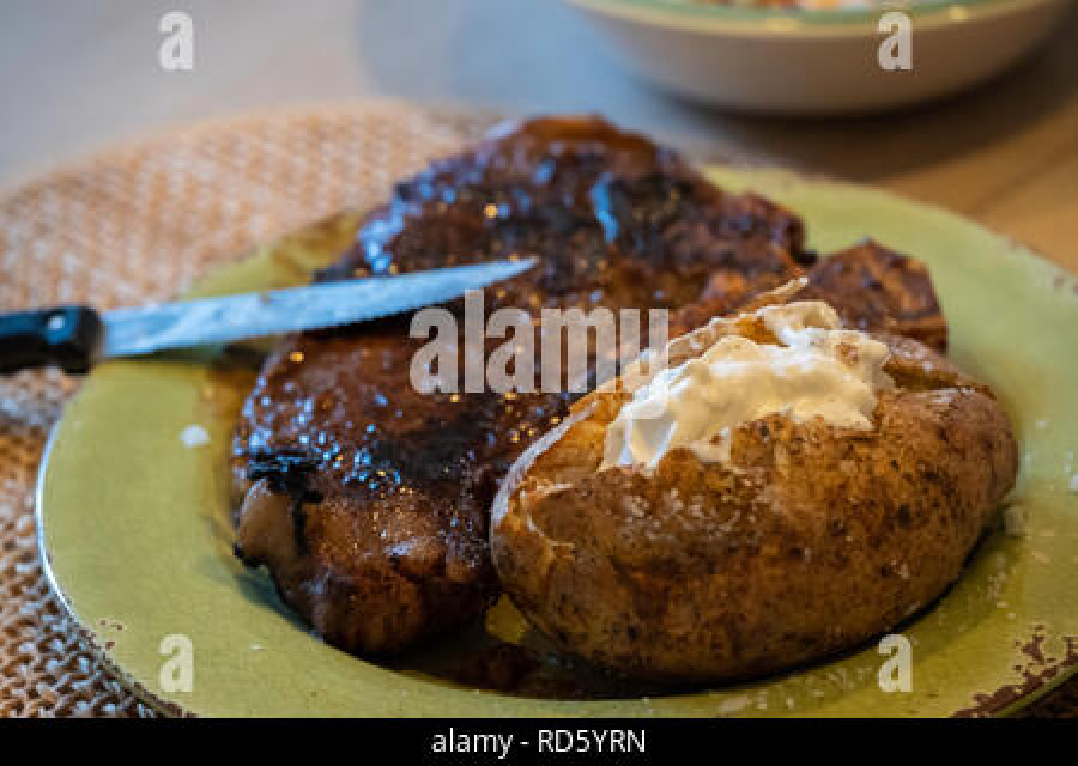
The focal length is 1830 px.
Please verify whether the lens is less than 1000 millimeters from the baked potato.
yes

Please verify whether the lens is less than 200 millimeters from the white cream topping.
no

Please verify whether the lens is less than 1000 millimeters from the serrated knife blade.
yes

Please verify whether the lens is less than 200 millimeters from the grilled steak located at (441, 453).
no

Please verify whether the lens is less than 1000 millimeters from the spot at (743, 652).
yes

Please verify whether the lens is less than 270 millimeters from the spot at (1045, 542).
no

is the spot at (15, 353) further away than 1000 millimeters from cam
no

How far into the scene is the spot at (195, 463), counting from the camera? Tell me briefly.
The spot at (195, 463) sits about 505 millimeters away.

